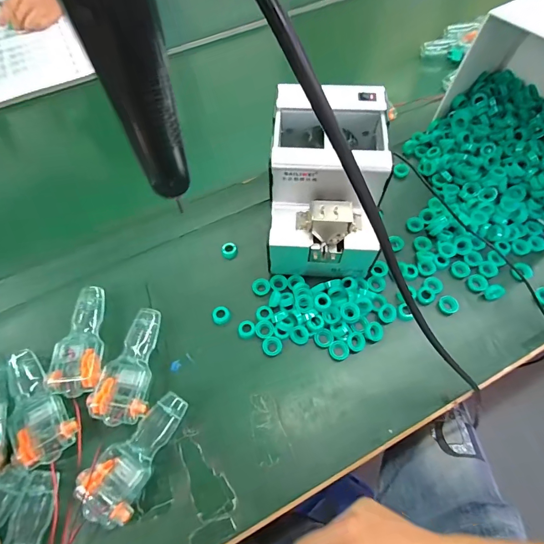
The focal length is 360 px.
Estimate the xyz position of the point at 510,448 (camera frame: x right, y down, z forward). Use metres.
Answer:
(0.944, 0.701, 1.410)

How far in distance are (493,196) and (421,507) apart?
434 millimetres

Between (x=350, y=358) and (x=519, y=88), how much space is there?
1.553 feet

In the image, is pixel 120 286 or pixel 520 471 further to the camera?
pixel 520 471

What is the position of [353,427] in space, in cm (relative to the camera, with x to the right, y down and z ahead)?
(8.6, 16.5, 37.7)

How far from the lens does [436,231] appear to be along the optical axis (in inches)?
18.90

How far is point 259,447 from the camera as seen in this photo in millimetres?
368

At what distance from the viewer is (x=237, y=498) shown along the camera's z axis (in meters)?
0.346

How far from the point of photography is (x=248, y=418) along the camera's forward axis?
38.2 cm

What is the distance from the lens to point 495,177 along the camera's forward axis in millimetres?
485

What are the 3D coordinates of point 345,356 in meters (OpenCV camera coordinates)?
(0.085, 0.097, 0.410)

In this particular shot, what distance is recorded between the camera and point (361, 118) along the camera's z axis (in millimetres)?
410

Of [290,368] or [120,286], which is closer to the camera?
[290,368]

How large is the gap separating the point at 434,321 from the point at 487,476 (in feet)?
0.858

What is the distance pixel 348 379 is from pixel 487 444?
1448 millimetres

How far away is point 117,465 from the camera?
1.116ft

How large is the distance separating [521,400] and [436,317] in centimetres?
128.8

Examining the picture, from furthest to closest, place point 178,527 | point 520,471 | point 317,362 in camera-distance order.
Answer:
point 520,471
point 317,362
point 178,527

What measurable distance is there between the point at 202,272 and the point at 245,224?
0.091 m

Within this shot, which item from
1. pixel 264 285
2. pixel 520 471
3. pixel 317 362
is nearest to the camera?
pixel 317 362

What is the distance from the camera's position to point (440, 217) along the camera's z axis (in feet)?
1.613

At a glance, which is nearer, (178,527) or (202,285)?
(178,527)

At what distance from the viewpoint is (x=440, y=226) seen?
48.2cm
